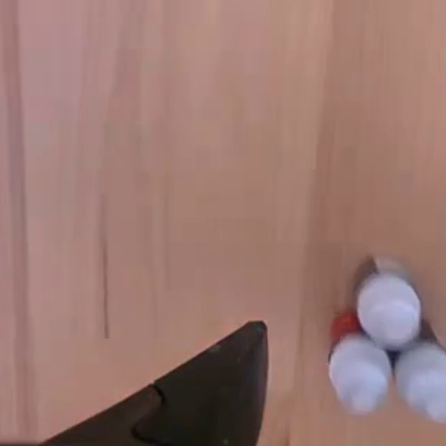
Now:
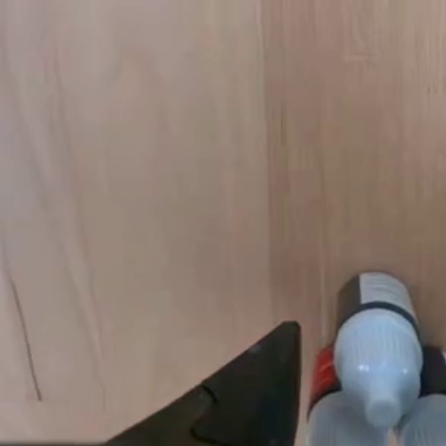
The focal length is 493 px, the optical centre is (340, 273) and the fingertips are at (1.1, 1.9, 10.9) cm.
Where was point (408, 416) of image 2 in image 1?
[408, 349]
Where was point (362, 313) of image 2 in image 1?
[377, 279]
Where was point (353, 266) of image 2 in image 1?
[368, 250]
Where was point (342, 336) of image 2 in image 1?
[362, 294]
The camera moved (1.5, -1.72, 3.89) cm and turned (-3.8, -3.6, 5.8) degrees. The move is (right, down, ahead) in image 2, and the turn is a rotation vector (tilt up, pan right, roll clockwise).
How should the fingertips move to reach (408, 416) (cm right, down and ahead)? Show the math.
Match in image 1: (408, 349)
Lens distortion: small
Without the rotation = (408, 349) rotated by (3.8, 3.6, -5.8) degrees = (445, 308)
Disparity in y = 308 − 416 = -108 px
Pixels from centre = 308 − 273 = 35 px
Depth = (focal length × move down − pixels from centre × move ahead) ÷ disparity = (493 × (-1.72) − 35 × 3.89) ÷ (-108) = (-847.96 − 136.15) ÷ (-108) = -984.11 ÷ (-108) = 9.1 cm
Right of the camera = (x − centre x) × depth ÷ focal length = (408 − 340) × 9.1 ÷ 493 = 1.3 cm
Down from the camera = (y − centre y) × depth ÷ focal length = (416 − 273) × 9.1 ÷ 493 = 2.6 cm
Offset = (right, down, depth) − fingertips = (1.3, 2.6, 9.1) − (1.1, 1.9, 10.9) = (0.2, 0.7, -1.8) cm
Between the fingers? yes
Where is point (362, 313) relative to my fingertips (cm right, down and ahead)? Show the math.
Match in image 1: (377, 279)
Lens distortion: small
Without the rotation = (377, 279) rotated by (3.8, 3.6, -5.8) degrees = (407, 241)
Disparity in y = 241 − 313 = -72 px
Pixels from centre = 241 − 273 = -32 px
Depth = (focal length × move down − pixels from centre × move ahead) ÷ disparity = (493 × (-1.72) − (-32) × 3.89) ÷ (-72) = (-847.96 − (-124.48)) ÷ (-72) = -723.48 ÷ (-72) = 10.0 cm
Right of the camera = (x − centre x) × depth ÷ focal length = (362 − 340) × 10.0 ÷ 493 = 0.4 cm
Down from the camera = (y − centre y) × depth ÷ focal length = (313 − 273) × 10.0 ÷ 493 = 0.8 cm
Offset = (right, down, depth) − fingertips = (0.4, 0.8, 10.0) − (1.1, 1.9, 10.9) = (-0.7, -1.1, -0.9) cm
Between the fingers? maybe
